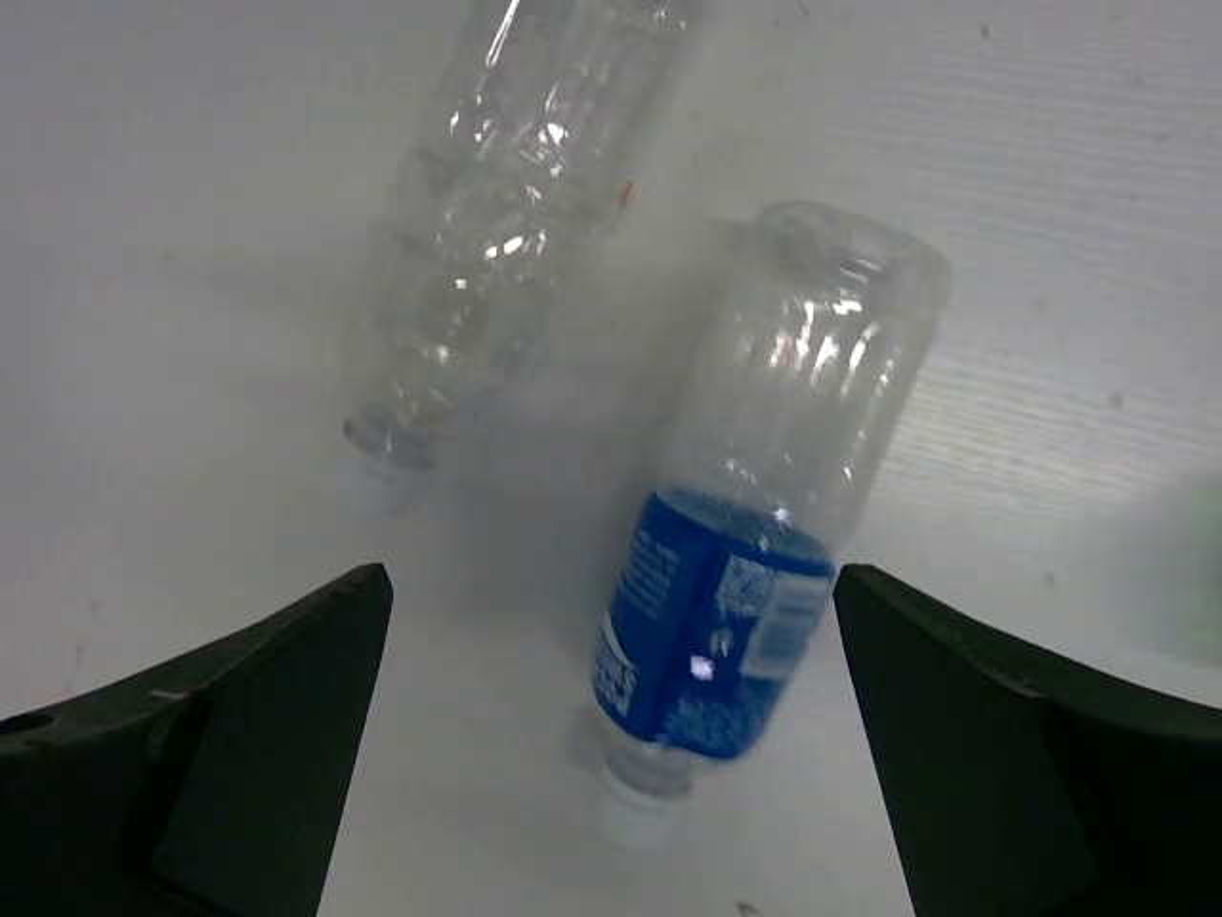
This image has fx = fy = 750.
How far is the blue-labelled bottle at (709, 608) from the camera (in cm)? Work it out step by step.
Physical span ≈ 24.8 cm
Endpoints: (618, 835), (866, 219)
Span in pixels = √((866 - 618)² + (835 - 219)²) = 664 px
Distance = focal length · physical span / span in pixels = 750 · 24.8 / 664 = 28.0 cm
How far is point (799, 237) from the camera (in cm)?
26.2
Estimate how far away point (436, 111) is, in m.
0.277
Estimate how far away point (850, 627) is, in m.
0.140
